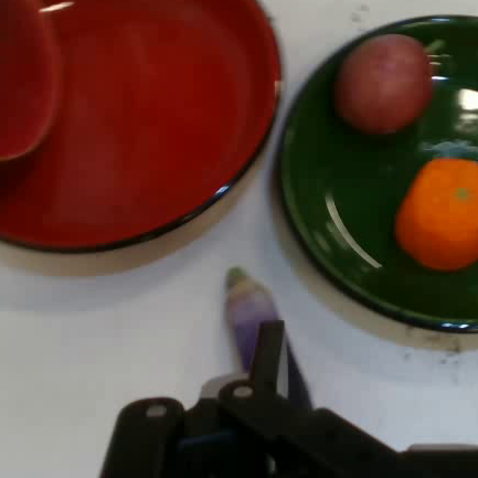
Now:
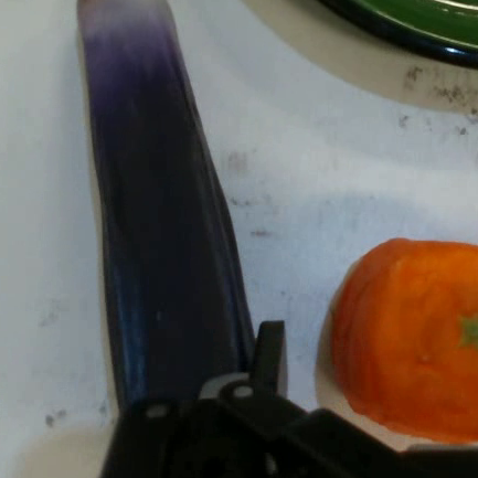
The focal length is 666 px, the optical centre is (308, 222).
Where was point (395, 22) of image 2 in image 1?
[393, 308]
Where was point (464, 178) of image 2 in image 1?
[446, 391]
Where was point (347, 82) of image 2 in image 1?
[371, 334]
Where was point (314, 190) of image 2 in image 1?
[354, 403]
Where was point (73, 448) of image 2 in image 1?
out of view
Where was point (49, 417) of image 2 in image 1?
out of view
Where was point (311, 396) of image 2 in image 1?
out of view
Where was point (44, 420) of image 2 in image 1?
out of view
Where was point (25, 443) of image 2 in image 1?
out of view
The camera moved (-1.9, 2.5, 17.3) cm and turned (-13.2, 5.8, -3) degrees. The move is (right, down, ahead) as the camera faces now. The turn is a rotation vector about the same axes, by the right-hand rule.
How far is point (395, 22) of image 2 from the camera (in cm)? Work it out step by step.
Same point in image 1: (393, 308)
Lens distortion: small
Without the rotation = (393, 308) rotated by (13.2, -5.8, 3) degrees = (324, 156)
Parallax in y = 156 - 22 = 134 px
Pixels from centre = 156 - 222 = -66 px
Depth = (focal length × move down - pixels from centre × move ahead) / parallax = (666 × 2.5 - (-66) × 17.3) / 134 = (1665 - (-1141.8)) / 134 = 2806.8 / 134 = 20.9 cm
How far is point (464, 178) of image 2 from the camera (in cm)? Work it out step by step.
Same point in image 1: (446, 391)
Lens distortion: small
Without the rotation = (446, 391) rotated by (13.2, -5.8, 3) degrees = (369, 238)
Parallax in x = 369 - 464 = -95 px
Pixels from centre = 369 - 308 = 61 px
Depth = (focal length × move right - pixels from centre × move ahead) / parallax = (666 × (-1.9) - 61 × 17.3) / (-95) = (-1265.4 - 1055.3) / (-95) = -2320.7 / (-95) = 24.4 cm
